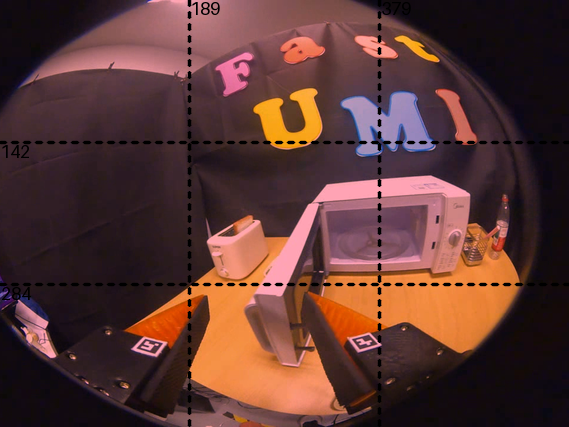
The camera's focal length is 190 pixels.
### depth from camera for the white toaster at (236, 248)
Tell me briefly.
Roughly 21.7 inches.

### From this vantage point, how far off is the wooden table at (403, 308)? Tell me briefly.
Roughly 12.7 inches.

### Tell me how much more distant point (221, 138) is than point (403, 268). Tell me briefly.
17.5 inches farther.

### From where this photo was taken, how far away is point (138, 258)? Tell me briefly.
Depth: 25.1 inches.

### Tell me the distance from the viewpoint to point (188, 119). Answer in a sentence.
I'd estimate 33.7 inches.

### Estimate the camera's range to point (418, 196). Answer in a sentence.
It's roughly 14.5 inches from the lens.

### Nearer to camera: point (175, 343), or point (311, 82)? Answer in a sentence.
Point (175, 343) is nearer.

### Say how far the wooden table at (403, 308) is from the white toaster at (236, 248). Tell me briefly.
About 19.3 inches.

